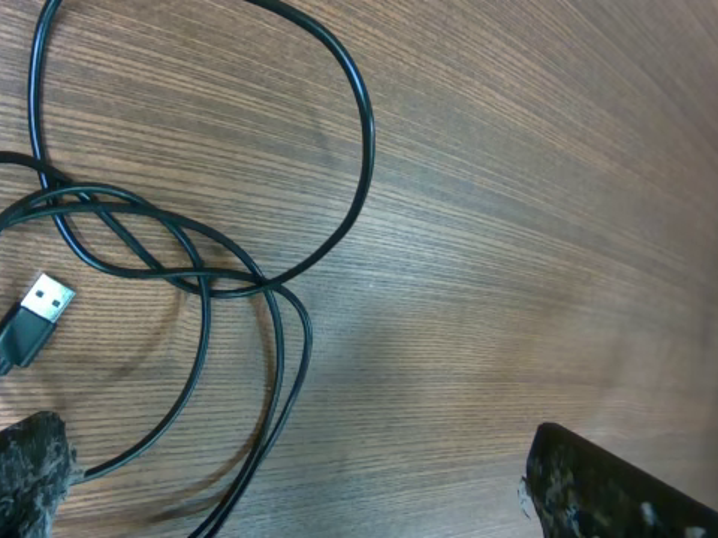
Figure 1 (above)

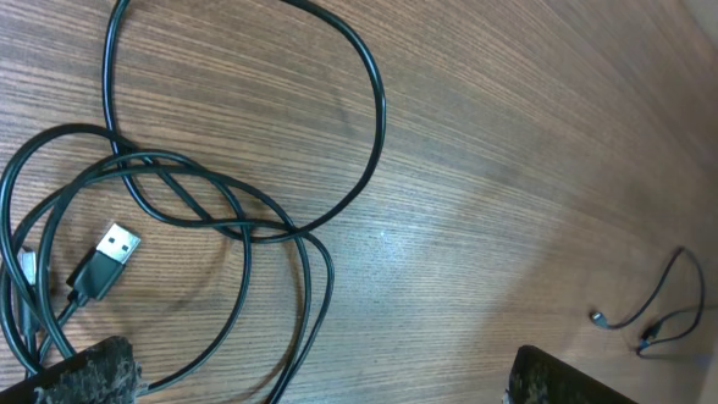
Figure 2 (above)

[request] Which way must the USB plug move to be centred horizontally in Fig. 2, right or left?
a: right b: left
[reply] a
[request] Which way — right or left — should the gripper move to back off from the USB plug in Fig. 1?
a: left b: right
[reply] b
